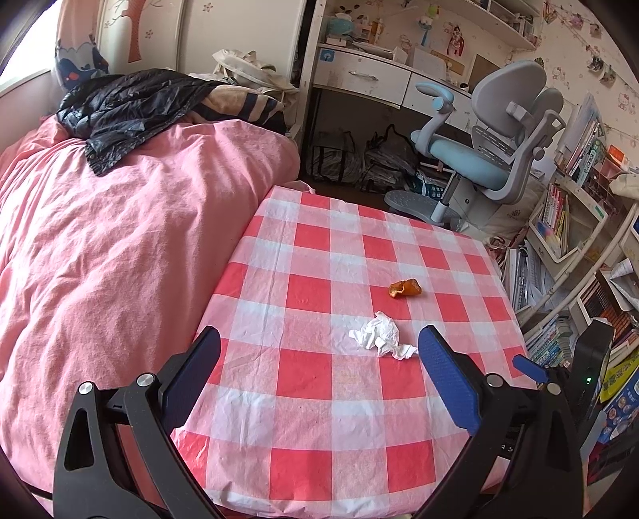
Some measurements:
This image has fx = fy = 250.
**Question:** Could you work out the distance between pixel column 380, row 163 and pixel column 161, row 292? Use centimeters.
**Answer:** 136.0

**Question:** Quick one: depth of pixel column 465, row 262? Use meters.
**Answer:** 0.423

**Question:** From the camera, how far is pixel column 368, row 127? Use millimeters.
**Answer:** 1421

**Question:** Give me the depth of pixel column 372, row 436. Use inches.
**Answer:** 7.6

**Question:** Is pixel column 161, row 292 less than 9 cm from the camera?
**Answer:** no

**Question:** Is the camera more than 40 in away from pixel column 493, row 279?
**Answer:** no

